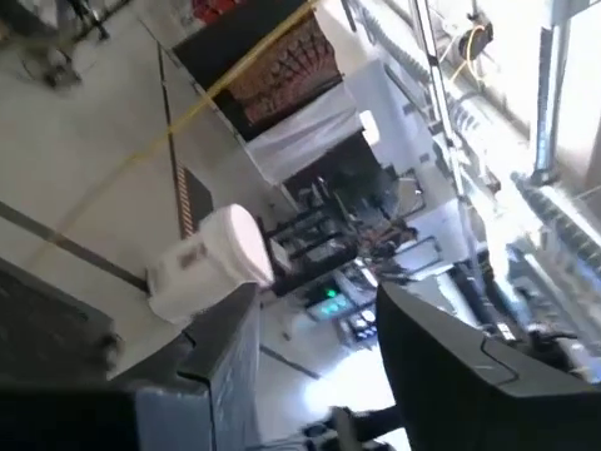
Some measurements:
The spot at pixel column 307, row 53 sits 491 cm from the camera.
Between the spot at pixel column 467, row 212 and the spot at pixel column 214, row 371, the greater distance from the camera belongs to the spot at pixel column 467, row 212.
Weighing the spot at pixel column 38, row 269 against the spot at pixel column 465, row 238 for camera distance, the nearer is the spot at pixel column 38, row 269.
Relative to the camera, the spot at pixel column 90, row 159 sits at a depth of 218 cm.
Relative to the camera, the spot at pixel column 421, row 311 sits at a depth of 9 cm.
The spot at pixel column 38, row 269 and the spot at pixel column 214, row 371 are 176 cm apart.
